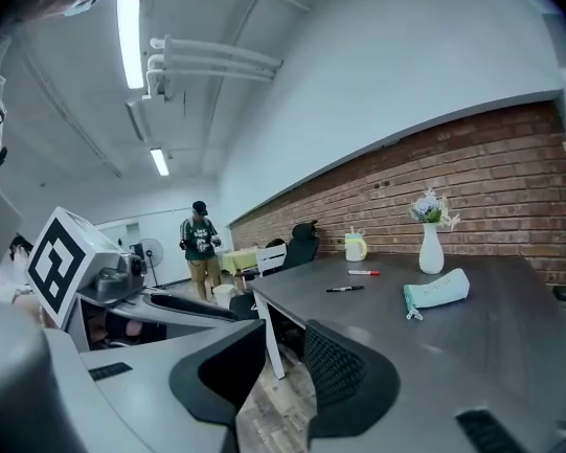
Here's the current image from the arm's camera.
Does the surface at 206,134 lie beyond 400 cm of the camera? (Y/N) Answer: N.
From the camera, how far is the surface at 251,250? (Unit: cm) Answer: 232.2 cm.
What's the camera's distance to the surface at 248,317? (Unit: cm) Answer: 102.5 cm.
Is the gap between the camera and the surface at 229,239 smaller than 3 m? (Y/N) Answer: N.
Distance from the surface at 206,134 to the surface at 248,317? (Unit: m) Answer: 3.360 m.
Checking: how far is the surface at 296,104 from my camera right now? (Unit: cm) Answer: 127.3 cm.
